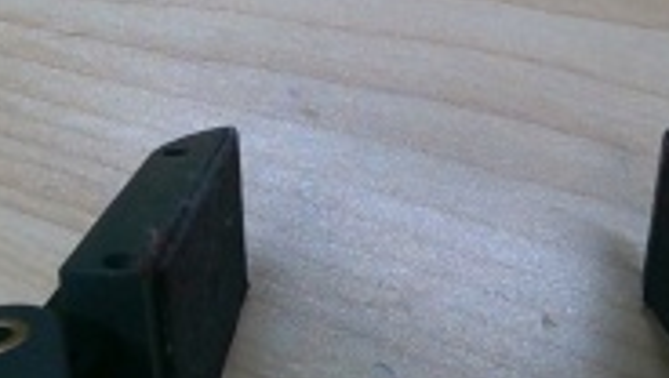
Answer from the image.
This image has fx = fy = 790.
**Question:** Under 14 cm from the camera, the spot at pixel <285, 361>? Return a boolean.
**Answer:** True

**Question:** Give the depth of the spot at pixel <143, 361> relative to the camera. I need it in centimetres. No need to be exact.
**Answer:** That's 7 cm.

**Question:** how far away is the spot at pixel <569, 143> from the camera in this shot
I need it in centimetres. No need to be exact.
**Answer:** Its depth is about 12 cm.

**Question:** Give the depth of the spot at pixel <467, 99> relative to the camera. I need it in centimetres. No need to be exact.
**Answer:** I'd say 12 cm.

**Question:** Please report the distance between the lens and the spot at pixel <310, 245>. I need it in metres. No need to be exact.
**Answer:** 0.11 m.

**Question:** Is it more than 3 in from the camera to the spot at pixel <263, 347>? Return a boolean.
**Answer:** True

